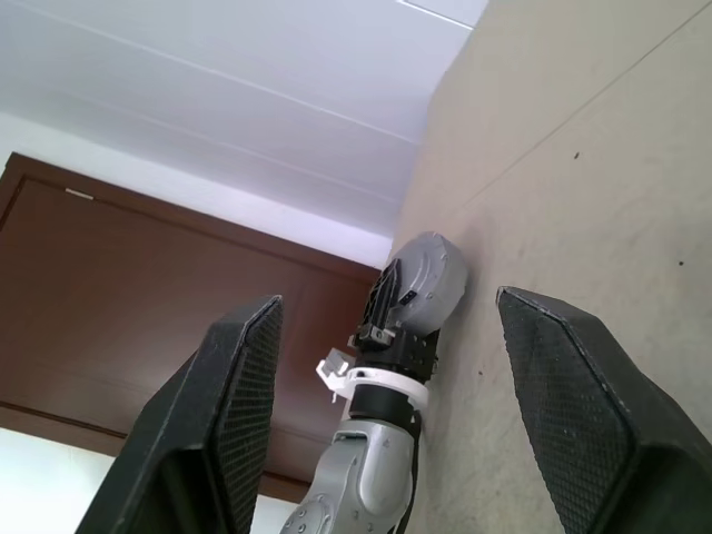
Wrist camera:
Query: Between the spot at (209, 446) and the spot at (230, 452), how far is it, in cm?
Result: I'd say 0.6 cm.
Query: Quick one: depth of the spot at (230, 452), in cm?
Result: The spot at (230, 452) sits about 6.5 cm away.
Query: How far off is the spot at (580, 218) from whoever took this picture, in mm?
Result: Maybe 223 mm.
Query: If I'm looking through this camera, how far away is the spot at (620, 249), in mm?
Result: Approximately 188 mm.
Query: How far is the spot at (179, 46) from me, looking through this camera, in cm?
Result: That's 87.1 cm.
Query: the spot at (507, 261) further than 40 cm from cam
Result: No
